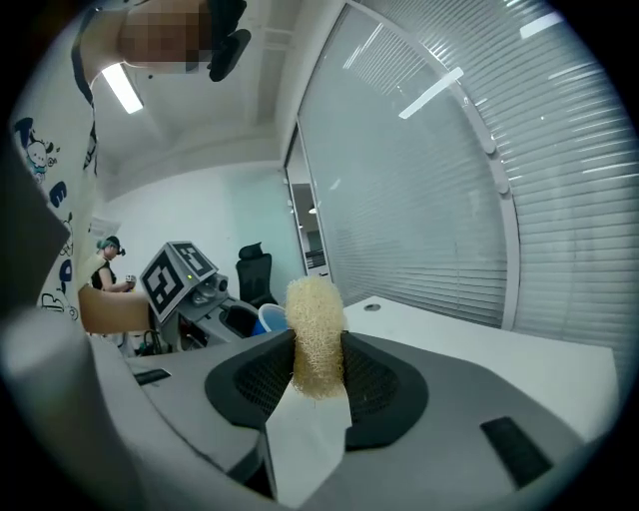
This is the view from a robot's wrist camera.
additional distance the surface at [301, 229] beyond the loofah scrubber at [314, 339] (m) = 2.0
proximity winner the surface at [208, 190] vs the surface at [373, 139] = surface at [373, 139]
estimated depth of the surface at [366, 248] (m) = 0.7
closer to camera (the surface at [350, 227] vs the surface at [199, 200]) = surface at [350, 227]
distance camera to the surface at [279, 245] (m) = 1.9
